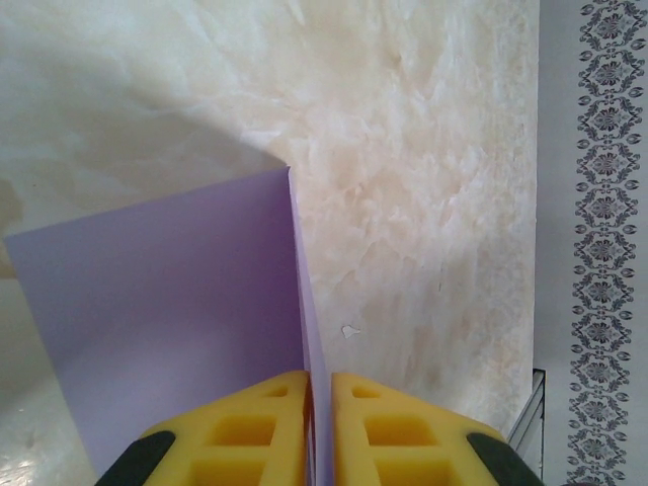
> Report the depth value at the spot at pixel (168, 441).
6.1 cm
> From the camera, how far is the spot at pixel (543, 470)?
62.9 cm
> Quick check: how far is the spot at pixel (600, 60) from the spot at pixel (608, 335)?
37.9 cm
